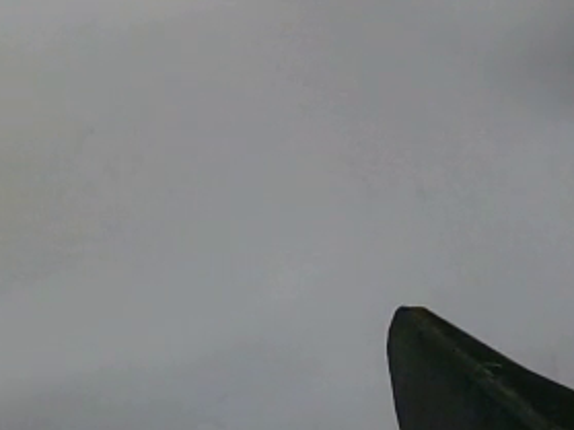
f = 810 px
Guess how far pixel (319,408) is from the lens.
1) 40 cm
2) 58 cm
1
Say the depth of pixel (112,223).
1) 36 cm
2) 52 cm
1
Which is nearer in depth, pixel (132,31) or pixel (27,260)?
1) pixel (132,31)
2) pixel (27,260)
2
how far away is pixel (414,87) from the camera in this shot
1) 49 cm
2) 74 cm
1
